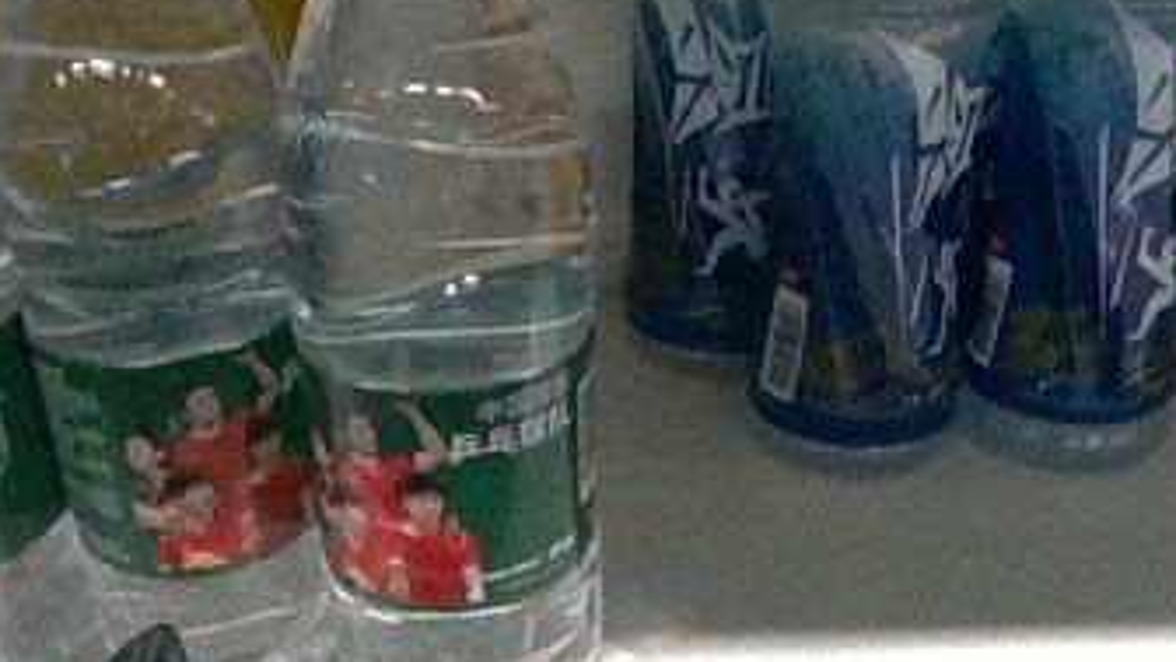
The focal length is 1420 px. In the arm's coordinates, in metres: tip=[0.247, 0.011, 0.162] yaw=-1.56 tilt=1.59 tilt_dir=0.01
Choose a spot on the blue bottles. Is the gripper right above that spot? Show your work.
Blue bottles: pixel (1065, 106)
Spot straight below the gripper: below the image
Gap right in the image ≈ 0.106 m
Gap up in the image ≈ 0.303 m
Image right, in the arm's axes = (cos(yaw), sin(yaw)) = (cos(-1.56), sin(-1.56)) = (0.011, -1.000)
Image up, in the arm's axes = (-sin(yaw), cos(yaw)) = (1.000, 0.011)
Move = gap right × image right + gap up × image up = 0.106 × (0.011, -1.000) + 0.303 × (1.000, 0.011) = (0.304, -0.103) m
Goal = tip + move = (0.247, 0.011) + (0.304, -0.103) = (0.551, -0.092) m
Distance to move = √(0.304² + (-0.103)²) = 0.321 m
Lined up (within 0.02 m)? 0.321 ≥ 0.02, so no
